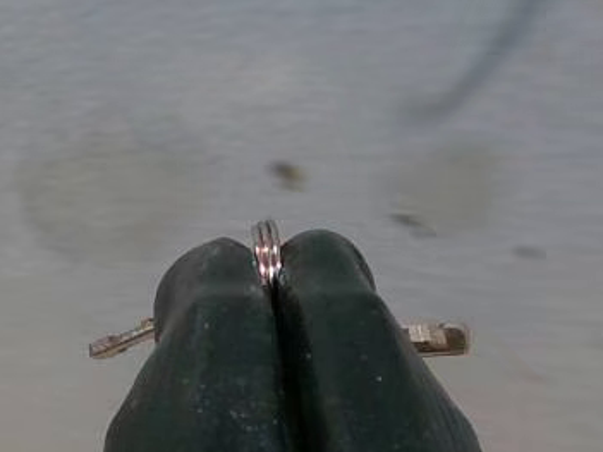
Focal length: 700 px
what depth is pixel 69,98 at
21.1 cm.
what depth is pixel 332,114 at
17.8 cm.
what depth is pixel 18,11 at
20.6 cm.
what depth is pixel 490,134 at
16.4 cm.
